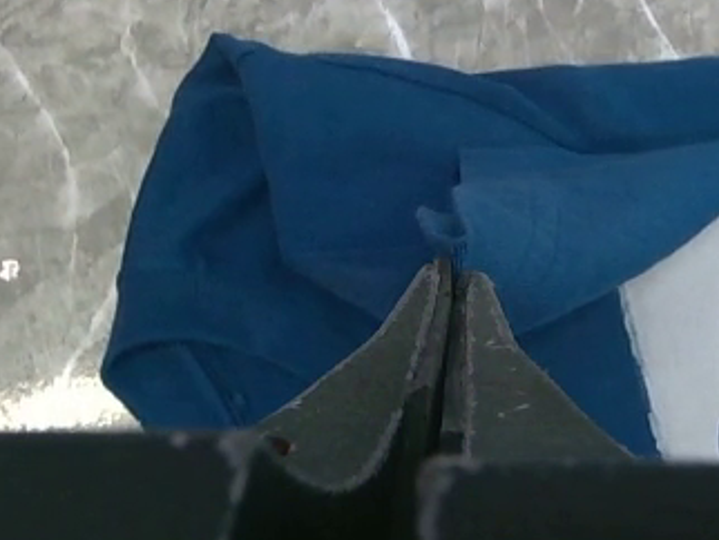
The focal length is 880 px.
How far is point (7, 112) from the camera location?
0.294 meters

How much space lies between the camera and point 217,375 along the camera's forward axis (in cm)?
28.7

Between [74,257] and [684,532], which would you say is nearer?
[684,532]

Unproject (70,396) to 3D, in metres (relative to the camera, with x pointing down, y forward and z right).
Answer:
(0.037, 0.283, -0.086)

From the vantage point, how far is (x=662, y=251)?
0.307 meters

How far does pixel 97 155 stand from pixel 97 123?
0.035 feet

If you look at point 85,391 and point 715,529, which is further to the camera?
point 85,391

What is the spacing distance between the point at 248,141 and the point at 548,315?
0.114 meters

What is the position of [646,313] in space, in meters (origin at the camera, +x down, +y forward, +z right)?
(0.017, 0.320, 0.108)

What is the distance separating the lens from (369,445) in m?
0.079

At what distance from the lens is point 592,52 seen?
33.8 centimetres

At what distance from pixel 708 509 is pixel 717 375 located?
0.316 m

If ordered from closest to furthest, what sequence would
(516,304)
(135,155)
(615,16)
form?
(516,304), (135,155), (615,16)

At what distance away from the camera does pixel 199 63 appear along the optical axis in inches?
11.85

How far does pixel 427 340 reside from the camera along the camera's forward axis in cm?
11.0

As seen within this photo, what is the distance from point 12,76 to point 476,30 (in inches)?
6.40

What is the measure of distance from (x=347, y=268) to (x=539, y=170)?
3.04 inches

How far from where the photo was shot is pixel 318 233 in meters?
0.287

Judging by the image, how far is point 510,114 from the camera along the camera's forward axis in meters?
0.309

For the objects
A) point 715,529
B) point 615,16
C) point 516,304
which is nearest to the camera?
point 715,529

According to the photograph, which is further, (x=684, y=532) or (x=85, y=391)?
(x=85, y=391)

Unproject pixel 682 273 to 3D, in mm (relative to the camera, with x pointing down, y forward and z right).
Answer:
(2, 326, 125)

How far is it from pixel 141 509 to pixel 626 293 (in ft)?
1.000
